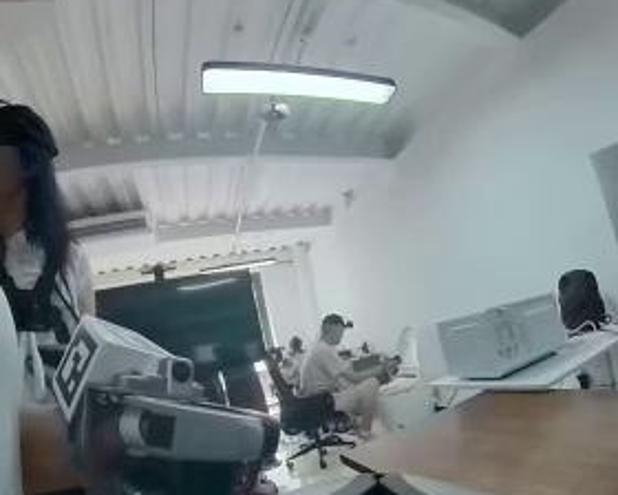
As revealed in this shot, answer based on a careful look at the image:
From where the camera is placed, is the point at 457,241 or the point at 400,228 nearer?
the point at 457,241

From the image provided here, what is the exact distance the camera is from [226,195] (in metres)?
3.947

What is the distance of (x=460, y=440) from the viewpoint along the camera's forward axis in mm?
622

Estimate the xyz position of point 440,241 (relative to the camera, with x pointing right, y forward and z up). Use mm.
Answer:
(1128, 2768, 75)

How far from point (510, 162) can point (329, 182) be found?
2328 mm

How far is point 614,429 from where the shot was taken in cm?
38.7

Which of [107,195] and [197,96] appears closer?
[197,96]

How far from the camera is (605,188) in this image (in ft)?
3.170

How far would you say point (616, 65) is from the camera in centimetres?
124.5

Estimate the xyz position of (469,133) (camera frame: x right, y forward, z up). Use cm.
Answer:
(118.6, 238.7, 92.5)

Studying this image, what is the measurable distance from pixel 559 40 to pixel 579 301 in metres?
1.591

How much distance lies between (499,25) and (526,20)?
0.188 m

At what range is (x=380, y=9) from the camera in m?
1.873

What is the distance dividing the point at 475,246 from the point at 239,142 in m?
2.131

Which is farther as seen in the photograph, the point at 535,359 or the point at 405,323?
the point at 405,323

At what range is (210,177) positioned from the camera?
138.58 inches

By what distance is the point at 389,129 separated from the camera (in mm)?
3172

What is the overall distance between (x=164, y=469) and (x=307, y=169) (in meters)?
3.653

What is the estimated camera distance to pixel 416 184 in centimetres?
304.3

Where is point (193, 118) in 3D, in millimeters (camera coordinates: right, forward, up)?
(-902, 2608, 999)

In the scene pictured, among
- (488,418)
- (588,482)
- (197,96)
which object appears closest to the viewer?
(588,482)

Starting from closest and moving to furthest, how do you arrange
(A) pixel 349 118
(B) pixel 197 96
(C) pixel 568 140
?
(C) pixel 568 140
(B) pixel 197 96
(A) pixel 349 118

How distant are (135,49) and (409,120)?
2.266 metres
